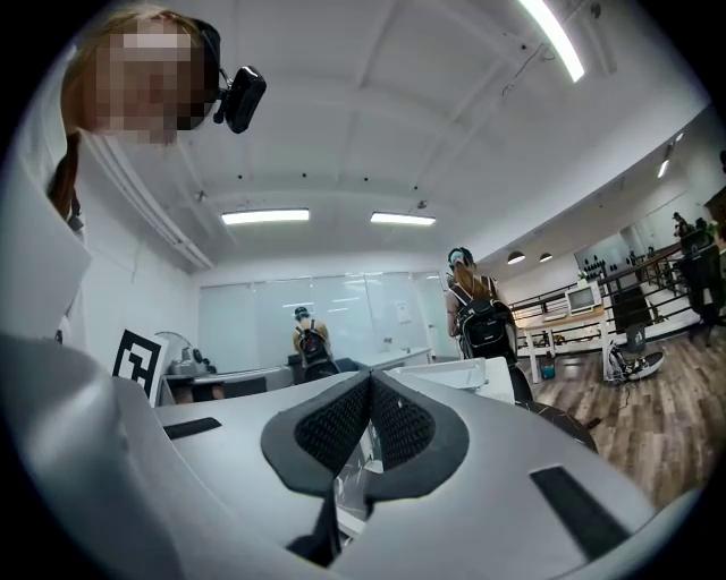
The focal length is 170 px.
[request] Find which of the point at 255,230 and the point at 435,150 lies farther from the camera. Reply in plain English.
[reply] The point at 255,230, by depth.
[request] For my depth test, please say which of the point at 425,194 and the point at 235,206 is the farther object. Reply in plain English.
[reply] The point at 425,194, I'd say.
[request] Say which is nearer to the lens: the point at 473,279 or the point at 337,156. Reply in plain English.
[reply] The point at 473,279 is nearer.
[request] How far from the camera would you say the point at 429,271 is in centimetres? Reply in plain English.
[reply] Somewhere near 418 centimeters.
